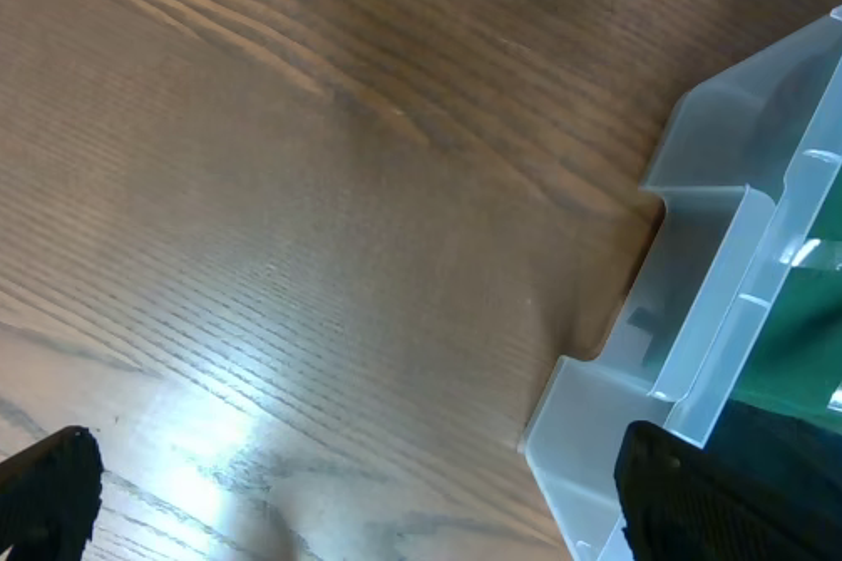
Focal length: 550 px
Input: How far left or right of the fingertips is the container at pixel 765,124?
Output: Right 19.0cm.
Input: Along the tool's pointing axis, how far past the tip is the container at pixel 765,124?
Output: 17.5cm.
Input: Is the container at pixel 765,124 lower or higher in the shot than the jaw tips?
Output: Higher.
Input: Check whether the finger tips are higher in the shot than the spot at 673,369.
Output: No.
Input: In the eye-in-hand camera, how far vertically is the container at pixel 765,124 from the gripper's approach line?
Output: Up 2.0cm.
